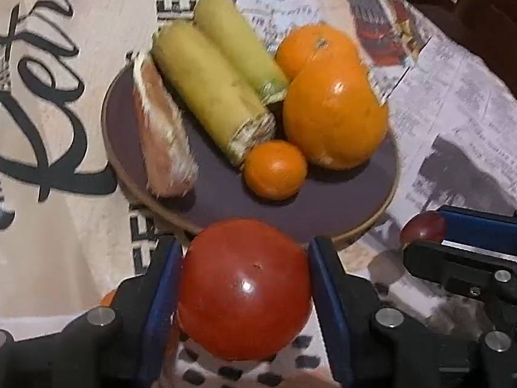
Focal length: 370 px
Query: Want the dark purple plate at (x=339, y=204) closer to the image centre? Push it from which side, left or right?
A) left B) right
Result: B
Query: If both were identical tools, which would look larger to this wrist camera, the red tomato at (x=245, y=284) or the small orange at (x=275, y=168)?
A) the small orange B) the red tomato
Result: B
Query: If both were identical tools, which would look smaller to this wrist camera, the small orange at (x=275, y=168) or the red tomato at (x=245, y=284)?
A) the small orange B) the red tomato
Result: A
